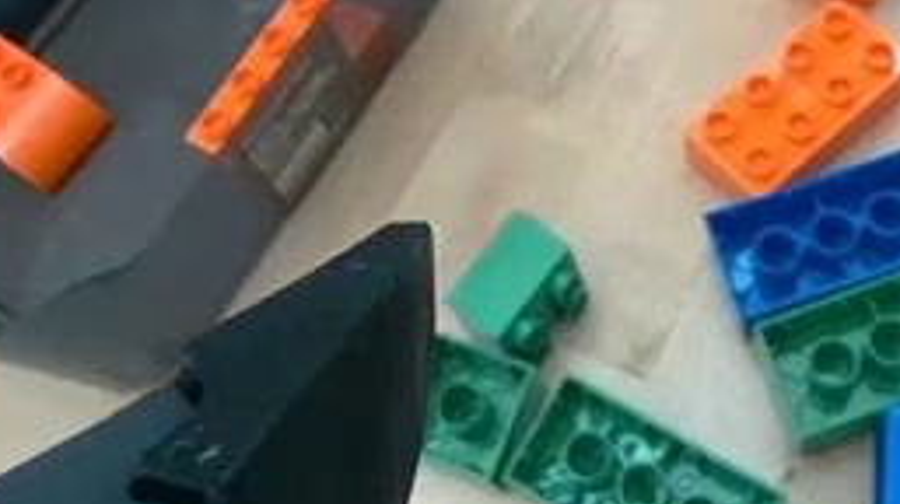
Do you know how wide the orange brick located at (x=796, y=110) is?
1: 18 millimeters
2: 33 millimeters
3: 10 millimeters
2
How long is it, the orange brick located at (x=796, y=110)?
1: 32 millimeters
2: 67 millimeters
2
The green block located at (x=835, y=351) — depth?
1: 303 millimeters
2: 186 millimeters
1
